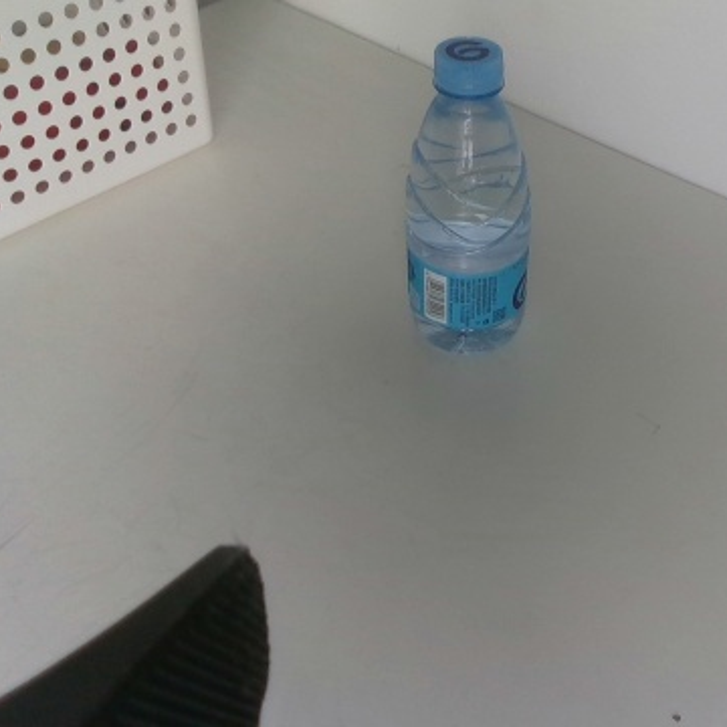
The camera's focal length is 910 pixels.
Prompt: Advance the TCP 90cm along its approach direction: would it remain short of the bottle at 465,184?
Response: no

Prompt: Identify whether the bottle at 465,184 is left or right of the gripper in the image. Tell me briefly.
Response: The side of the gripper that the bottle at 465,184 is on is the left.

